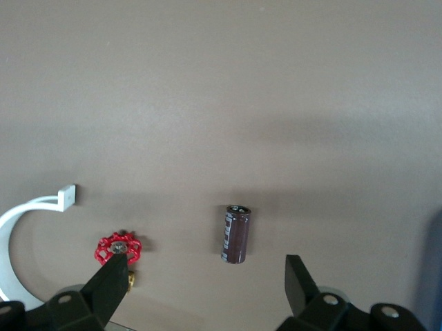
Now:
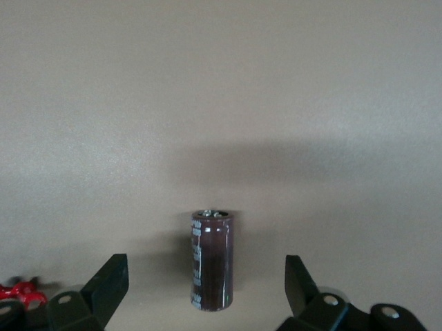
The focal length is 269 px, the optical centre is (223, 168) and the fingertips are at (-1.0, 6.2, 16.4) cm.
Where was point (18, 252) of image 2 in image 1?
[124, 215]
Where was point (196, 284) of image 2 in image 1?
[225, 247]
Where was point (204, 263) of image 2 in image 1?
[230, 237]
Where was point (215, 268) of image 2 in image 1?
[236, 241]
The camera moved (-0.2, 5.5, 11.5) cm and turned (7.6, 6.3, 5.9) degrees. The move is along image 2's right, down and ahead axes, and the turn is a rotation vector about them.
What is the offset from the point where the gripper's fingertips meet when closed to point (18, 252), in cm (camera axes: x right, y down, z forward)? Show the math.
Match in image 1: (124, 215)
Lens distortion: small
Corrected for the turn = (124, 215) rotated by (-7.6, -6.3, -5.9) degrees = (92, 269)
Parallax in x = 92 - 18 = 74 px
Pixels from centre = 92 - 223 = -131 px
Depth = (focal length × move right - pixels from centre × move ahead) / parallax = (269 × (-0.2) - (-131) × 11.5) / 74 = (-53.8 - (-1506.5)) / 74 = 1452.7 / 74 = 19.6 cm
Right of the camera ≈ -15.1 cm
Down from the camera ≈ 6.2 cm
Offset = (right, down, depth) - fingertips = (-15.1, 6.2, 19.6) - (-1.0, 6.2, 16.4) = (-14.1, 0.0, 3.2) cm
Between the fingers? no
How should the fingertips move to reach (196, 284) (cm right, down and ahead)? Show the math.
Match in image 1: (225, 247)
Lens distortion: small
Corrected for the turn = (225, 247) rotated by (-7.6, -6.3, -5.9) degrees = (205, 289)
Parallax in x = 205 - 196 = 9 px, too small to triangulate
Depth by eye ≈ 17.5 cm
Right of the camera = (x - centre x) × depth / focal length = (196 - 223) × 17.5 / 269 = -1.8 cm
Down from the camera = (y - centre y) × depth / focal length = (284 - 168) × 17.5 / 269 = 7.5 cm
Offset = (right, down, depth) - fingertips = (-1.8, 7.5, 17.5) - (-1.0, 6.2, 16.4) = (-0.8, 1.3, 1.1) cm
Between the fingers? maybe
